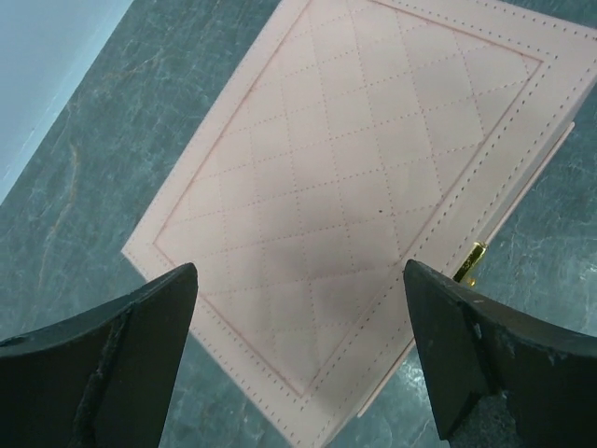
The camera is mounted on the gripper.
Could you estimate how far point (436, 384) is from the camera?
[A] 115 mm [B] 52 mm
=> [A]
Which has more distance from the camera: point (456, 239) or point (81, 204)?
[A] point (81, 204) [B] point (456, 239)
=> [A]
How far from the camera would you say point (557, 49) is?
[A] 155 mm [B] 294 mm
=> [A]
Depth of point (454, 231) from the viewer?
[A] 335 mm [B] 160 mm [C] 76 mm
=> [B]
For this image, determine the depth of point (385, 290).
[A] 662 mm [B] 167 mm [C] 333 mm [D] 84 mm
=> [B]
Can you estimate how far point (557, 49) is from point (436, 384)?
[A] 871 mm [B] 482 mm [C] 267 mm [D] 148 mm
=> [D]
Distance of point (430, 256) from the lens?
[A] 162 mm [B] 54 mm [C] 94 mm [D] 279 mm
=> [A]
